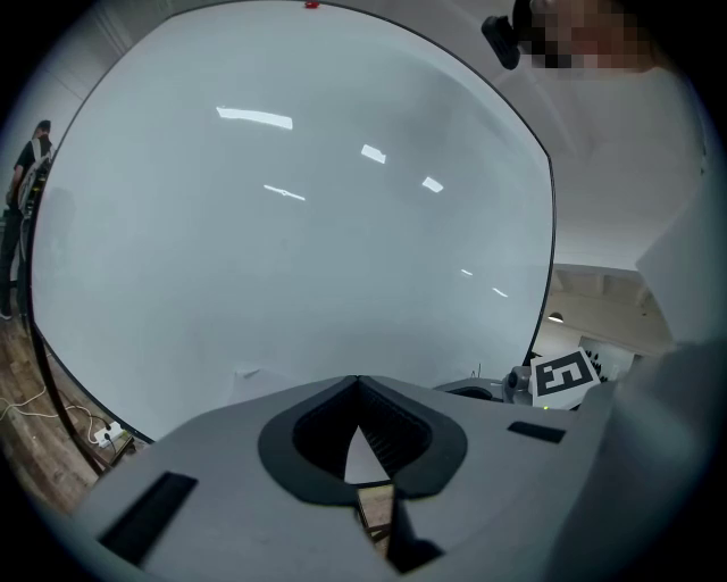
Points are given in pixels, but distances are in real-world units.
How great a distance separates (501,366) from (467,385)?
0.143 m

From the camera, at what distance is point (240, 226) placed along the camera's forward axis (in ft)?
0.414

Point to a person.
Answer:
(35, 159)

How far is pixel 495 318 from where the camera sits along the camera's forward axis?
0.743 ft

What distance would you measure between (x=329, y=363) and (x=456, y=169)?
27.5 cm

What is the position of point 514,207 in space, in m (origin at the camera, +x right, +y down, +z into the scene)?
(0.254, -0.141, 0.216)

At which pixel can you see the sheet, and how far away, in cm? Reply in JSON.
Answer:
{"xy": [253, 382], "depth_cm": 14.4}

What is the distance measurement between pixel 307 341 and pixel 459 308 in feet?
0.600

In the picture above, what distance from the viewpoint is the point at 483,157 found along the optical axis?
188mm

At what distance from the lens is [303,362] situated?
0.512 feet

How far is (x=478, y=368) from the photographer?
9.11 inches

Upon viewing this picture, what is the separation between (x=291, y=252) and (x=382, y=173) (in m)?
0.120

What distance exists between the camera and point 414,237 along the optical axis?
0.561 feet

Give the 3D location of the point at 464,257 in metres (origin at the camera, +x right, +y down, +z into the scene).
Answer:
(0.125, -0.042, 0.193)

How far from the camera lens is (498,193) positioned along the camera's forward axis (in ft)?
0.661

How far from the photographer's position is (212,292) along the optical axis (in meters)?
0.126

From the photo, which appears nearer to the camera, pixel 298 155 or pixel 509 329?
pixel 298 155

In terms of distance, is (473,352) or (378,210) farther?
(473,352)

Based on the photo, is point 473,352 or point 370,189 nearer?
point 370,189
